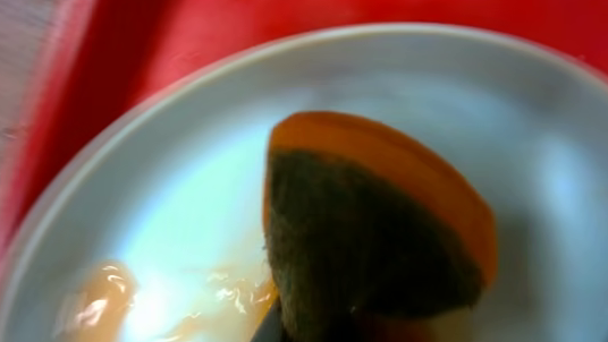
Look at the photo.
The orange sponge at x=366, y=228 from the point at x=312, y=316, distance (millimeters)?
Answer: Approx. 27 mm
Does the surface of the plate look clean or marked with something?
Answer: Marked with shiny, orange-brown smears
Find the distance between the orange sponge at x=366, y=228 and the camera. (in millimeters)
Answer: Approx. 93 mm
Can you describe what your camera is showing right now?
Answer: I see a close-up, rather blurry view of a plate on a tray. A two-toned object that looks like a sponge is over the plate, and there are some shiny smears on the plate's surface.
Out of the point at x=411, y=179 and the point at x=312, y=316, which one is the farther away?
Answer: The point at x=411, y=179
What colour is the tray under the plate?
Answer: Red
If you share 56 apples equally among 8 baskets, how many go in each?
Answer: Each basket gets 7 apples.
